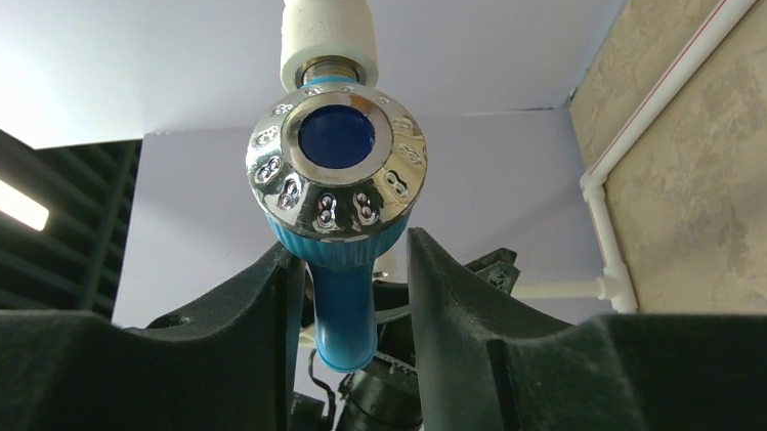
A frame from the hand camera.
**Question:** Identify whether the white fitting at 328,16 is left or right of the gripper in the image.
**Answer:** left

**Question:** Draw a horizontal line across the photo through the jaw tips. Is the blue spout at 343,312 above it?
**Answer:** no

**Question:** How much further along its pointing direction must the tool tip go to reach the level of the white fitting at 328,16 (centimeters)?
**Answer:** around 6.8 cm

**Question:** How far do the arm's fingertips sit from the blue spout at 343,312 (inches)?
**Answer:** around 1.3 in

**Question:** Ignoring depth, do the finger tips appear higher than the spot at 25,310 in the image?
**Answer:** yes

